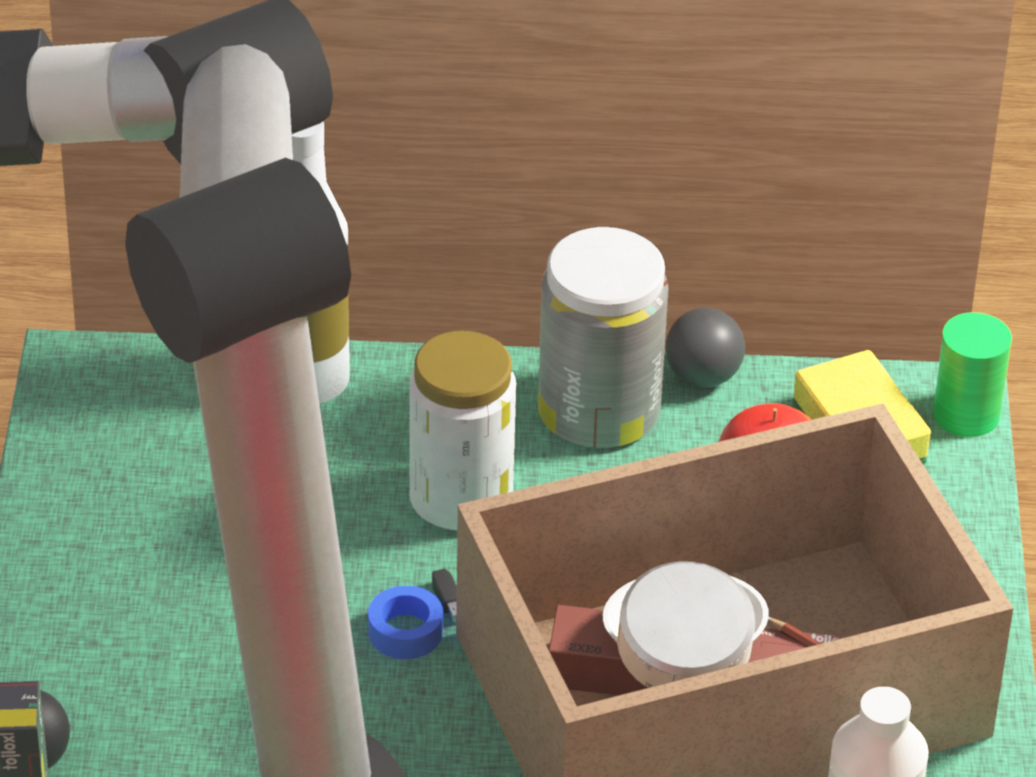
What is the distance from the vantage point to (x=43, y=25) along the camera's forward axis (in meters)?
4.257

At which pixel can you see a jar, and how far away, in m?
(602, 337), 2.551 m

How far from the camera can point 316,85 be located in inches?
89.69

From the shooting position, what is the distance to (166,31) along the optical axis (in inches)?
112.49

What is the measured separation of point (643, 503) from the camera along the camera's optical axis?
246.0 centimetres

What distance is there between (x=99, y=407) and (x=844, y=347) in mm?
694

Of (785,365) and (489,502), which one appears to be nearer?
(489,502)

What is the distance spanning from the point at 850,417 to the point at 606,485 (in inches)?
6.89

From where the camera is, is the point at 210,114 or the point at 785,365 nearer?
the point at 210,114

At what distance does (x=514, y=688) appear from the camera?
2378 millimetres

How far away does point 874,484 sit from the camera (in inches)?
98.92

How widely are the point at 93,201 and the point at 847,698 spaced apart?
2.921 feet

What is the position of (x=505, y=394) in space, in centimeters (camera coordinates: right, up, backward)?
(-0.8, -0.4, -250.2)

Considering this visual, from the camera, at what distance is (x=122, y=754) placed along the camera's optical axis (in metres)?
2.411

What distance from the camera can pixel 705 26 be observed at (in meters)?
2.838

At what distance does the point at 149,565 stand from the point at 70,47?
15.86 inches

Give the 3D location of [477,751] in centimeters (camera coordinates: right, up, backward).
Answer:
(-2.6, -23.4, -241.9)

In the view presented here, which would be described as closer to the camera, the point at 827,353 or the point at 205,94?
the point at 205,94

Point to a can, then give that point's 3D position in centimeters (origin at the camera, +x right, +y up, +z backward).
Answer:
(684, 623), at (10.4, -14.7, -234.5)
